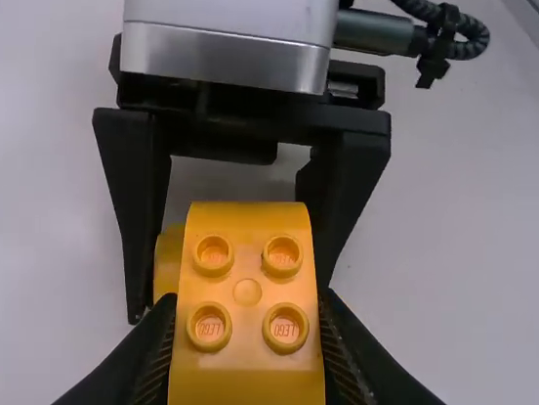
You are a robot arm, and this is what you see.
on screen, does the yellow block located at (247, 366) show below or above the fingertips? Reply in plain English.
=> In the image, the yellow block located at (247, 366) is below the fingertips.
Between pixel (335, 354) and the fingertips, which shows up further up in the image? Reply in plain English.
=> The fingertips are further up in the image.
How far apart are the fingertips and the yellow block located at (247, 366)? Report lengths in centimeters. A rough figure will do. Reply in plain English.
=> The gap from the gripper tips to the yellow block is around 2 cm.
